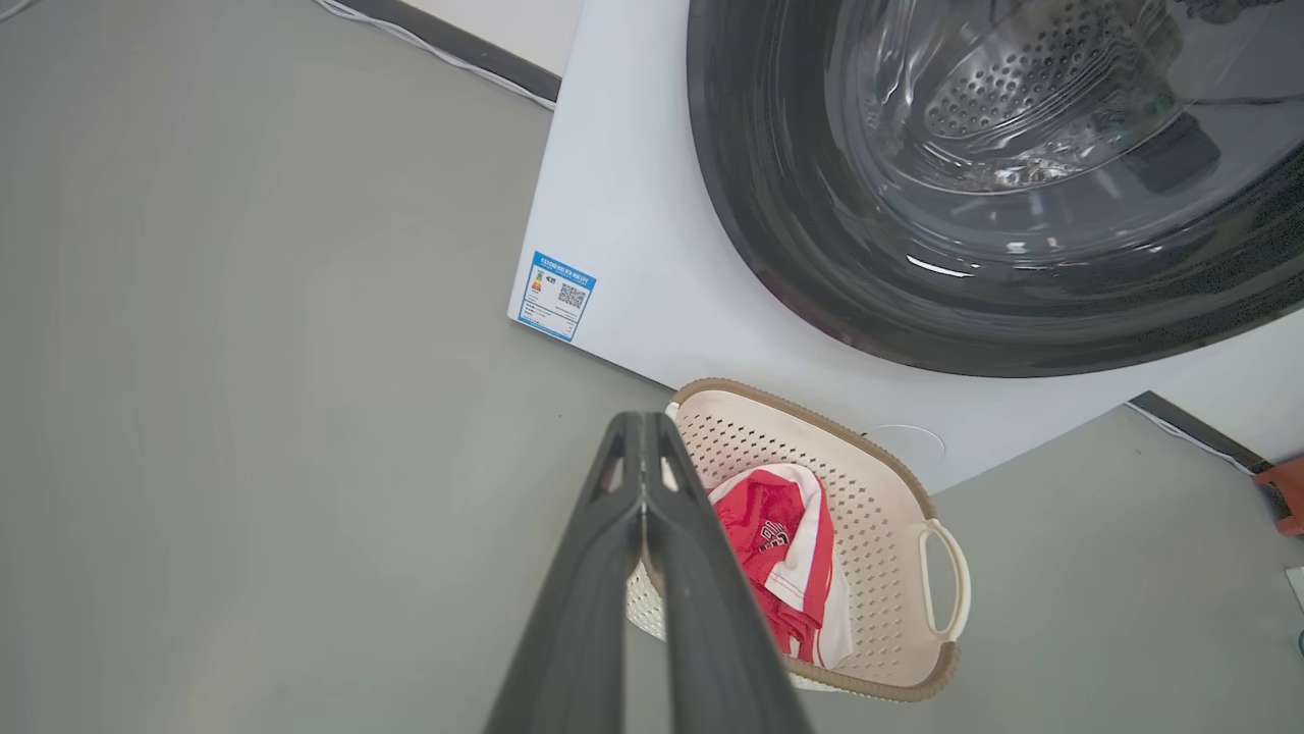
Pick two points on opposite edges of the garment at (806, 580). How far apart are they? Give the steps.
True span ≈ 21.9 cm
Opposite edges: (755, 469), (842, 659)
Span in pixels = √((842 - 755)² + (659 - 469)²) = 209 px
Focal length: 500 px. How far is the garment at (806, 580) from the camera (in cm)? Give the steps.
Depth = focal length · true span / span in pixels = 500 · 21.9 / 209 = 52.4 cm
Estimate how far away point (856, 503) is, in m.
0.59
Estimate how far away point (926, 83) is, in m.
0.36
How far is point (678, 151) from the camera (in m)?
0.41
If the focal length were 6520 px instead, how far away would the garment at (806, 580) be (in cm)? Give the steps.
Depth = focal length · true span / span in pixels = 6520 · 21.9 / 209 = 683.2 cm
